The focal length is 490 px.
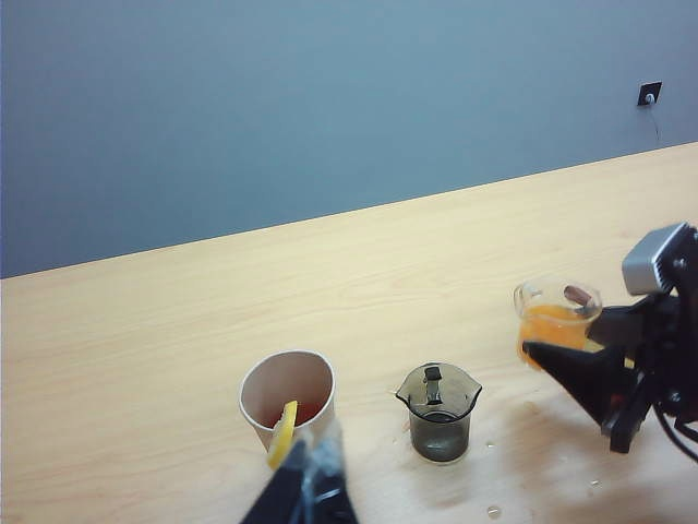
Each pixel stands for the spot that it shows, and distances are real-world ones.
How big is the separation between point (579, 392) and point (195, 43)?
1.410m

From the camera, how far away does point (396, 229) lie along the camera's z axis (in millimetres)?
700

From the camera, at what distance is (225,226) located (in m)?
1.806

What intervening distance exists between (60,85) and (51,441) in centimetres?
125.5

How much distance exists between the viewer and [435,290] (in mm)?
588

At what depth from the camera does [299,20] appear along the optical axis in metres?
1.442

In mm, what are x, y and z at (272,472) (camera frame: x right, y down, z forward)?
(-73, 177, 422)

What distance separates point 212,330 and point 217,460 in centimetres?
17.1

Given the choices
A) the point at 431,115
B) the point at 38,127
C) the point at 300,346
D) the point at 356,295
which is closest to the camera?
the point at 300,346

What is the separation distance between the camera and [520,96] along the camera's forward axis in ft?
6.077

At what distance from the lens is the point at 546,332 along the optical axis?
389 millimetres

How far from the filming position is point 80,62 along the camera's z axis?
1.364 metres

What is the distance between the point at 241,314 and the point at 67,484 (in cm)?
23.4

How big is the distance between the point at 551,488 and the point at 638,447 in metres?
0.086

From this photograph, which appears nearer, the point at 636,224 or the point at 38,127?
the point at 636,224

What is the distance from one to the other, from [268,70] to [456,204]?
100.9cm

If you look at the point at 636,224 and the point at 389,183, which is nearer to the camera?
the point at 636,224

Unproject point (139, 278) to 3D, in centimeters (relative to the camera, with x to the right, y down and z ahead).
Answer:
(-29.4, 2.1, 66.6)

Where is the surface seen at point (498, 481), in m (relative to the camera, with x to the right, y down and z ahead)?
(0.112, 0.174, 0.396)

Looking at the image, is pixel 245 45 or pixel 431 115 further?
pixel 431 115

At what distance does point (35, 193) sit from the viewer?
156.1 centimetres

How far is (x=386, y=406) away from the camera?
46.4cm

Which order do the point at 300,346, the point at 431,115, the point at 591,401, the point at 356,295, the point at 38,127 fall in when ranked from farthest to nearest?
the point at 431,115
the point at 38,127
the point at 356,295
the point at 300,346
the point at 591,401
